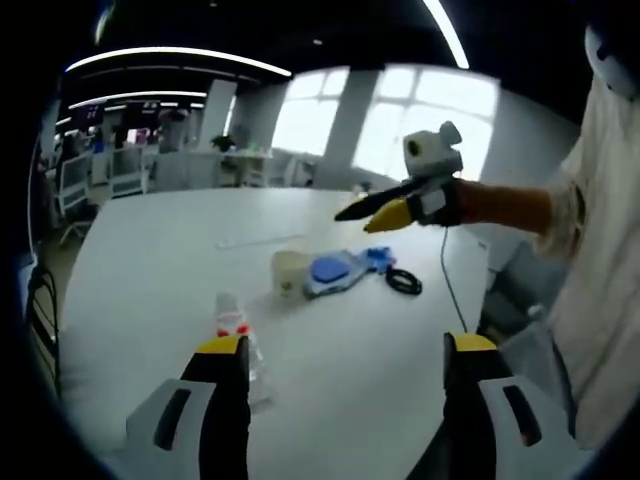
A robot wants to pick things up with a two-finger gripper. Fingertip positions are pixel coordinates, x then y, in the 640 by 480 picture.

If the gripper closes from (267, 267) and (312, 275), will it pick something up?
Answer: Yes

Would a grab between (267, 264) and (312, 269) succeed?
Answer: Yes

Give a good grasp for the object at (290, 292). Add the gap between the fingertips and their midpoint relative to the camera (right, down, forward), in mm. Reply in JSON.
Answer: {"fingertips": [[265, 268], [313, 277]], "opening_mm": 90, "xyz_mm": [-93, 48, 379]}

